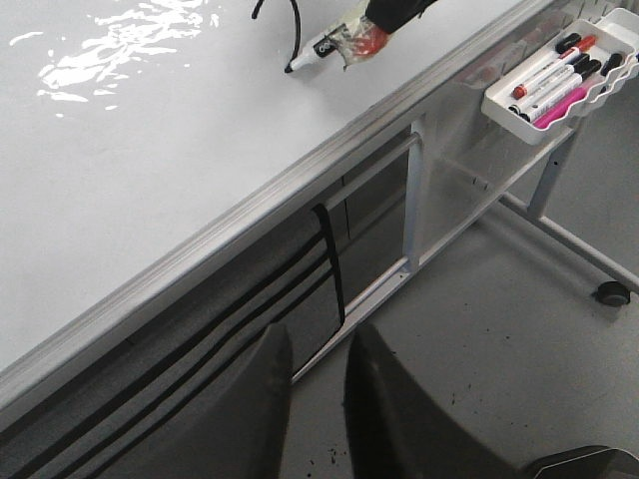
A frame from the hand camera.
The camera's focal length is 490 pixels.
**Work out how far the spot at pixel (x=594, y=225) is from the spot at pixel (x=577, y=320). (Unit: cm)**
Around 28.2cm.

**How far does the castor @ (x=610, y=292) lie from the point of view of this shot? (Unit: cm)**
About 113.2cm from the camera.

